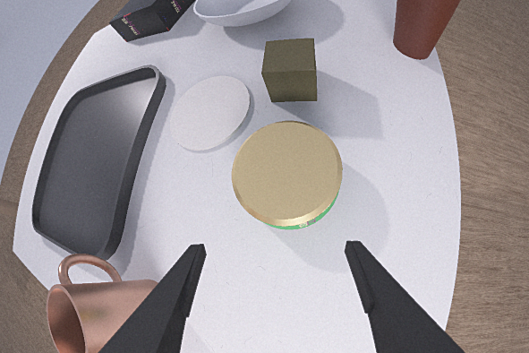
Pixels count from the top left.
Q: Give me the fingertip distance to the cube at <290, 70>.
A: ~151mm.
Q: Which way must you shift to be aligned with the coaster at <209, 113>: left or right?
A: Left.
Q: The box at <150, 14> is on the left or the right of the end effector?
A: Left.
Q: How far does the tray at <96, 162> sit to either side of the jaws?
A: 250mm to the left.
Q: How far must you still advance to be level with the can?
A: ~77mm.
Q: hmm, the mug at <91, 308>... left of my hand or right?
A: Left.
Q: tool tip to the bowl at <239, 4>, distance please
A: ~385mm.
